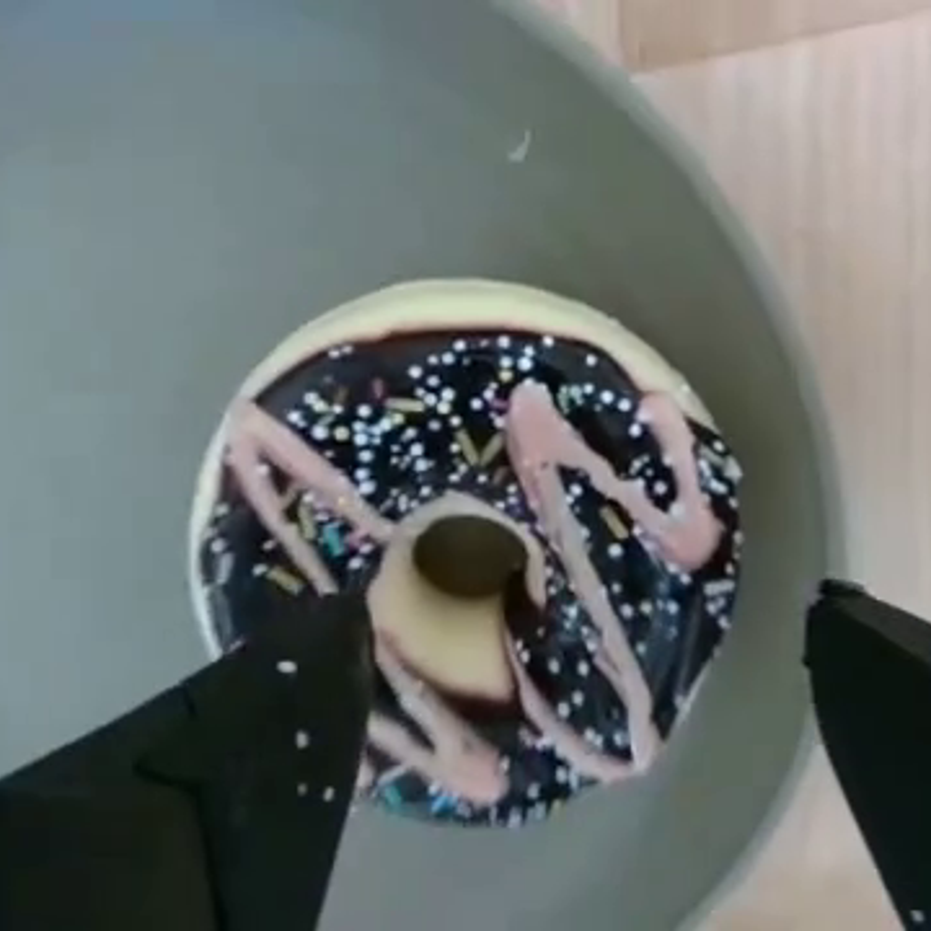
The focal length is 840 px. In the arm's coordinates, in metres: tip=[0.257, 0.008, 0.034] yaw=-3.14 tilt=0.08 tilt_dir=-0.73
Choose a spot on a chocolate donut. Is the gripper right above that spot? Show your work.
Chocolate donut: at (471, 466)
Spot straight below the gripper: (589, 607)
Gap right in the image ≈ -0.015 m
Gap up in the image ≈ 0.019 m
Image right, in the arm's axes = (cos(yaw), sin(yaw)) = (cos(-3.14), sin(-3.14)) = (-1.000, -0.002)
Image up, in the arm's axes = (-sin(yaw), cos(yaw)) = (0.002, -1.000)
Move = gap right × image right + gap up × image up = -0.015 × (-1.000, -0.002) + 0.019 × (0.002, -1.000) = (0.015, -0.019) m
Target = tip + move = (0.257, 0.008) + (0.015, -0.019) = (0.272, -0.011) m
Length of the move = √(0.015² + (-0.019)²) = 0.024 m
Lined up (within 0.02 m)? 0.024 ≥ 0.02, so no
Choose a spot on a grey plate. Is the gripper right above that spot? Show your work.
Grey plate: at (29, 197)
Spot straight below the gripper: (589, 607)
Gap right in the image ≈ -0.085 m
Gap up in the image ≈ 0.051 m
Image right, in the arm's axes = (cos(yaw), sin(yaw)) = (cos(-3.14), sin(-3.14)) = (-1.000, -0.002)
Image up, in the arm's axes = (-sin(yaw), cos(yaw)) = (0.002, -1.000)
Move = gap right × image right + gap up × image up = -0.085 × (-1.000, -0.002) + 0.051 × (0.002, -1.000) = (0.085, -0.051) m
Target = tip + move = (0.257, 0.008) + (0.085, -0.051) = (0.342, -0.043) m
Length of the move = √(0.085² + (-0.051)²) = 0.099 m
Lined up (within 0.02 m)? 0.099 ≥ 0.02, so no
